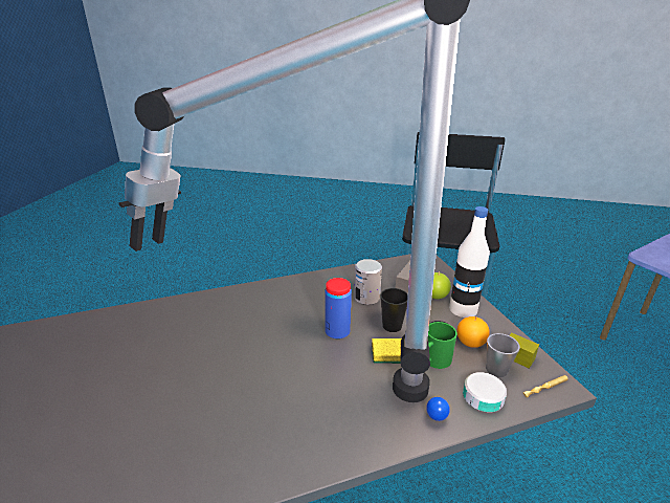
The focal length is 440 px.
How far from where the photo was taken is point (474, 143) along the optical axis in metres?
2.152

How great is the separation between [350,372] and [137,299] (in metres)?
1.770

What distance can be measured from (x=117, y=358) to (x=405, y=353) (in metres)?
0.674

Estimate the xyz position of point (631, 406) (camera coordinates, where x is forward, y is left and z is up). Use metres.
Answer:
(1.770, -1.194, -0.621)

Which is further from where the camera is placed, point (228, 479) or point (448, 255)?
point (448, 255)

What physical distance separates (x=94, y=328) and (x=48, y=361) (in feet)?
0.425

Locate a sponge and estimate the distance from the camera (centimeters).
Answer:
(386, 350), 103.0 centimeters

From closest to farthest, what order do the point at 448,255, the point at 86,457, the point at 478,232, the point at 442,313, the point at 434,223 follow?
1. the point at 434,223
2. the point at 86,457
3. the point at 478,232
4. the point at 442,313
5. the point at 448,255

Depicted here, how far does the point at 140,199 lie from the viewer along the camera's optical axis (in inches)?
30.28

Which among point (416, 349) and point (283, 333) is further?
point (283, 333)

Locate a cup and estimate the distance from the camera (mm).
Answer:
(394,311), 1088 mm

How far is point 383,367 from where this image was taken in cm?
101.9

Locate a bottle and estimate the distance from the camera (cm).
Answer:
[470, 268], 111.3 cm

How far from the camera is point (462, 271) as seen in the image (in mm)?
1131

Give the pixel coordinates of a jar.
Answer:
[337, 308]

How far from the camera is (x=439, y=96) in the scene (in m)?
0.643

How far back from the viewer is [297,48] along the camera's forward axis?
0.640 m

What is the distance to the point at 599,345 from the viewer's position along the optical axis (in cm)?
208.9

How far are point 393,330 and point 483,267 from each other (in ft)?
0.913

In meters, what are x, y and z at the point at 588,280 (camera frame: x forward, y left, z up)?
(2.590, -1.494, -0.169)

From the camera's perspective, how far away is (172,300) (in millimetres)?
1245
